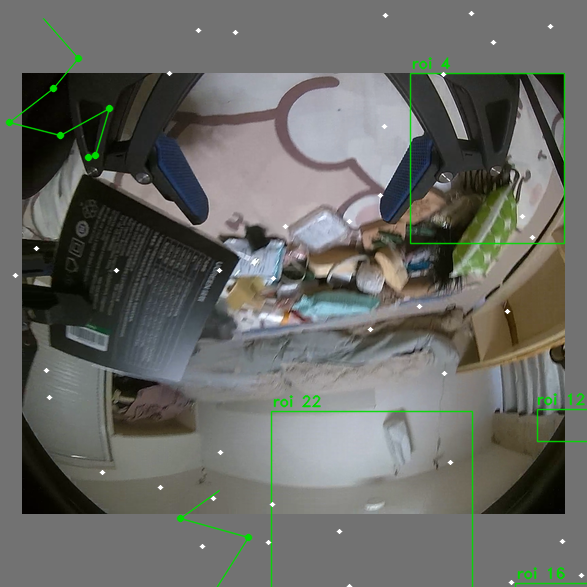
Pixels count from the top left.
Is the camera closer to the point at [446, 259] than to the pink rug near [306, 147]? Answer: No
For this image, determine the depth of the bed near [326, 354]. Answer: 80.8 centimetres
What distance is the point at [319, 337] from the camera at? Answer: 81.0 centimetres
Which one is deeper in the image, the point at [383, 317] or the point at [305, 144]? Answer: The point at [383, 317]
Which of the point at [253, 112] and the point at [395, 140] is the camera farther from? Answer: The point at [395, 140]
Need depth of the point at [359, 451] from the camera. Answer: 91.0 centimetres
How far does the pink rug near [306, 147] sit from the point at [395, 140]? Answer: 9.4 centimetres
